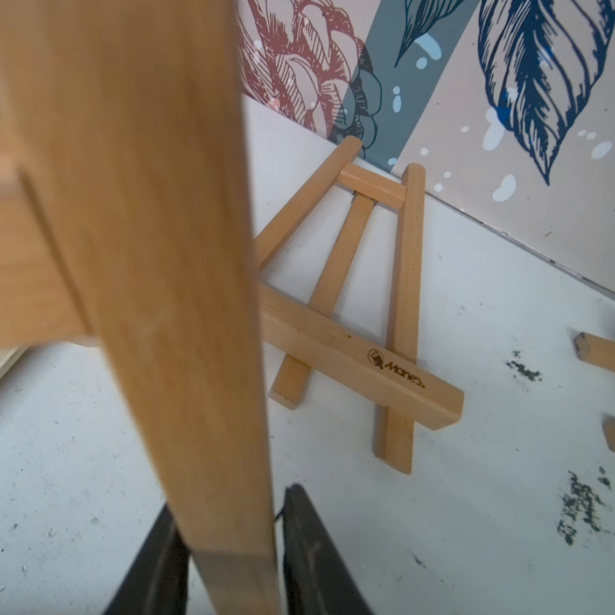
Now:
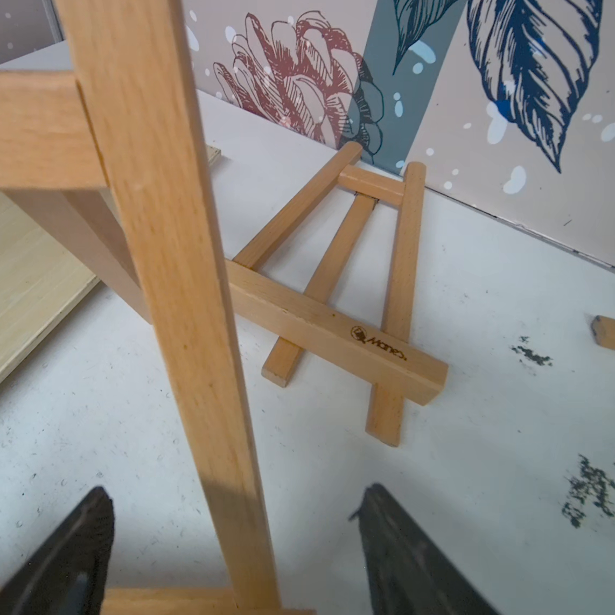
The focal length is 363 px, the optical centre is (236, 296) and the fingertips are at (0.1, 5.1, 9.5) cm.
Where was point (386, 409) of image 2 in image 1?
[398, 434]
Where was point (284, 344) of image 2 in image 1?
[291, 362]
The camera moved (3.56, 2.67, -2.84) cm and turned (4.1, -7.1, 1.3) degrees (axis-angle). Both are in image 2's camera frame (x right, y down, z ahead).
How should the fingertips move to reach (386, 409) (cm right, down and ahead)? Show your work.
Same point in image 1: (398, 434)
Lens distortion: small
Without the rotation = (398, 434) rotated by (-4.1, 7.1, -1.3) degrees = (466, 471)
Disparity in x = 466 - 386 = 80 px
Pixels from centre = 466 - 236 = 230 px
Depth = (focal length × move right - pixels from centre × move ahead) / disparity = (363 × 3.56 - 230 × (-2.84)) / 80 = (1292.28 - (-653.2)) / 80 = 1945.48 / 80 = 24.3 cm
Right of the camera ≈ 10.0 cm
Down from the camera ≈ 7.0 cm
From the fingertips = (right, down, depth) - fingertips = (10.0, 7.0, 24.3) - (0.1, 5.1, 9.5) = (9.9, 1.9, 14.8) cm
Between the fingers? no
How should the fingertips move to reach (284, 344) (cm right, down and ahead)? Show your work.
Same point in image 1: (291, 362)
Lens distortion: small
Without the rotation = (291, 362) rotated by (-4.1, 7.1, -1.3) degrees = (341, 390)
Disparity in x = 341 - 284 = 57 px
Pixels from centre = 341 - 236 = 105 px
Depth = (focal length × move right - pixels from centre × move ahead) / disparity = (363 × 3.56 - 105 × (-2.84)) / 57 = (1292.28 - (-298.2)) / 57 = 1590.48 / 57 = 27.9 cm
Right of the camera ≈ 3.6 cm
Down from the camera ≈ 3.4 cm
From the fingertips = (right, down, depth) - fingertips = (3.6, 3.4, 27.9) - (0.1, 5.1, 9.5) = (3.5, -1.7, 18.4) cm
Between the fingers? no
